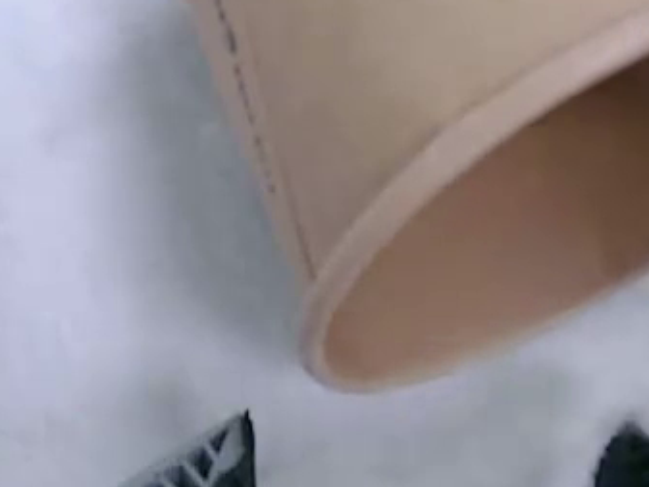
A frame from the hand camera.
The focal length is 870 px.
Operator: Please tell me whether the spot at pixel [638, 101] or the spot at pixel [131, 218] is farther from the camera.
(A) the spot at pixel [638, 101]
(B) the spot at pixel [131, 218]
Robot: B
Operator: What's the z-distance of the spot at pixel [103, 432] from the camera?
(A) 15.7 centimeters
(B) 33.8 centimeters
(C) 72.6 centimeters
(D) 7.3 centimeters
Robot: A
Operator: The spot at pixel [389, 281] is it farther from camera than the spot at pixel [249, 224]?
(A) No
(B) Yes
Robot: A
